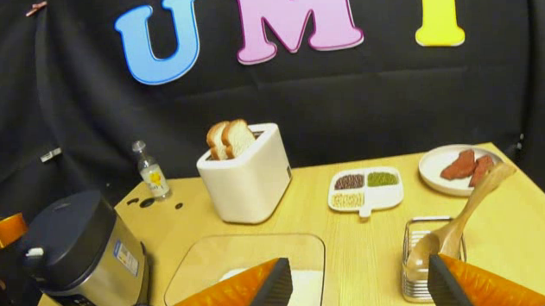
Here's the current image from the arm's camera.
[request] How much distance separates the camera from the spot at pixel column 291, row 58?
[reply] 71.6 centimetres
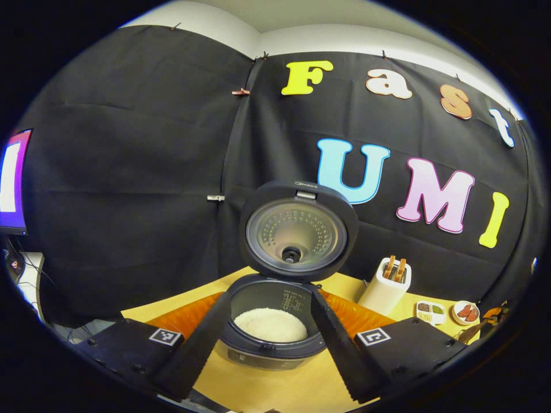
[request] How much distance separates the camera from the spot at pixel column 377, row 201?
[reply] 67.1 centimetres
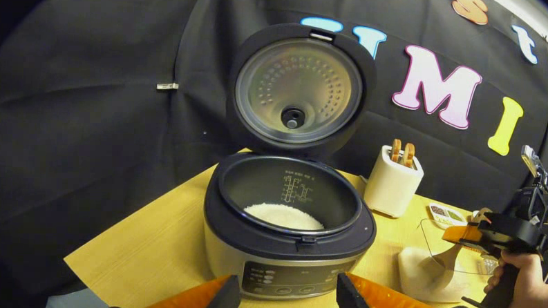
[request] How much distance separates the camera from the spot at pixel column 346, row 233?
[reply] 22.3 centimetres
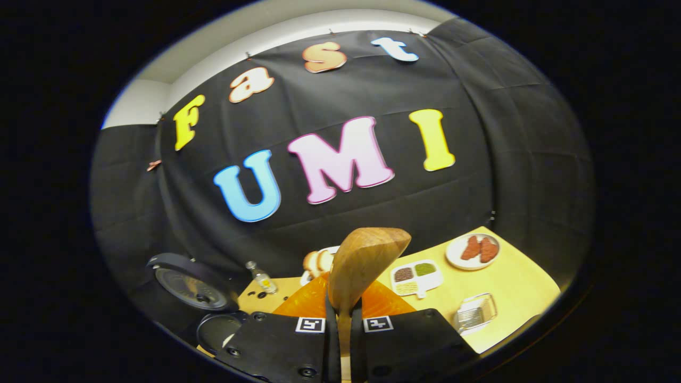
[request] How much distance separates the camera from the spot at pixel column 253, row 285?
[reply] 64.3 centimetres
